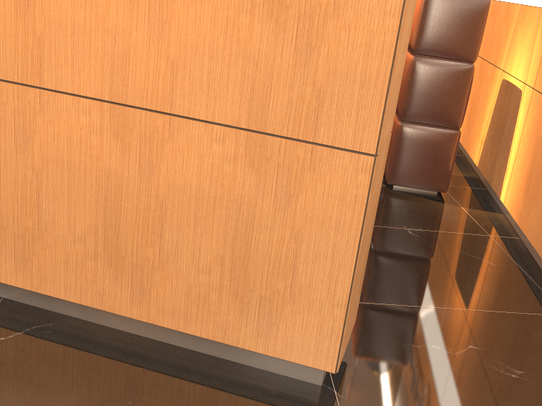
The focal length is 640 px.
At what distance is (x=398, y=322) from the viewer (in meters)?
2.94

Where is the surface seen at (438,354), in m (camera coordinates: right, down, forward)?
(0.72, 0.65, 2.73)

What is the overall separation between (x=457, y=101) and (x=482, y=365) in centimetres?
234

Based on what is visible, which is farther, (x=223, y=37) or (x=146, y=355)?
(x=146, y=355)

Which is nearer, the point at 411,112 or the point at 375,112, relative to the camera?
the point at 375,112

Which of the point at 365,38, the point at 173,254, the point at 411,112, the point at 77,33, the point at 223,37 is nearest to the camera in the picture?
the point at 365,38

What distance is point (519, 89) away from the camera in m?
4.47

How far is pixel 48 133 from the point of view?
2.37 meters

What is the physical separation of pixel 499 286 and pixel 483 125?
7.40 feet

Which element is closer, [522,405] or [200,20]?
[200,20]

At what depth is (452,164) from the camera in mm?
4673

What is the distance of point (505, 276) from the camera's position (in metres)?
3.56

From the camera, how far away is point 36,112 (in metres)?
2.36

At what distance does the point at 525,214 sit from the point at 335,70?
97.0 inches

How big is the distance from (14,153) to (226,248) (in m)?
0.89

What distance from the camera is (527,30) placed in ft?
14.6

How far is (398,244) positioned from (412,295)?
630mm

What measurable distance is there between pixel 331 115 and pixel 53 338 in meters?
1.39

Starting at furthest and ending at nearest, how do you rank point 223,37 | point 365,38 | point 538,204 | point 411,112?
1. point 411,112
2. point 538,204
3. point 223,37
4. point 365,38

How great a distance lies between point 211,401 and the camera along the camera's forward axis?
2.27m

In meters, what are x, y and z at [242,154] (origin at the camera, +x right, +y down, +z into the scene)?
(-0.09, -0.16, 2.17)

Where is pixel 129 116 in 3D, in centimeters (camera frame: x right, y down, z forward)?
(-49, -30, 225)

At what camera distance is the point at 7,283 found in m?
2.64
